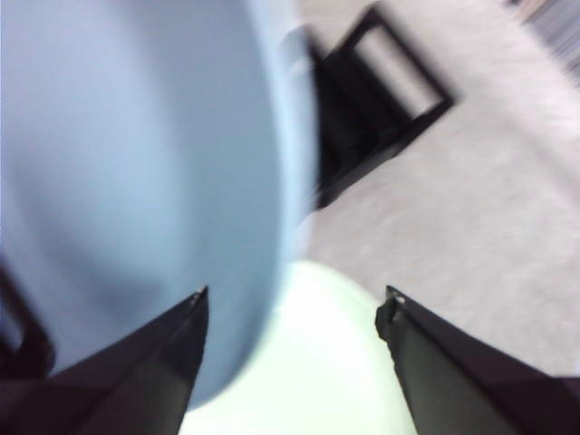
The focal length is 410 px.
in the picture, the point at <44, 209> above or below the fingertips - above
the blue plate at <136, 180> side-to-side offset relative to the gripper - left: 61 mm
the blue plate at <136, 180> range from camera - 158 mm
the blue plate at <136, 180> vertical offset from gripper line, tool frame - up: 30 mm
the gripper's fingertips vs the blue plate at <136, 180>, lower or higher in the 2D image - lower
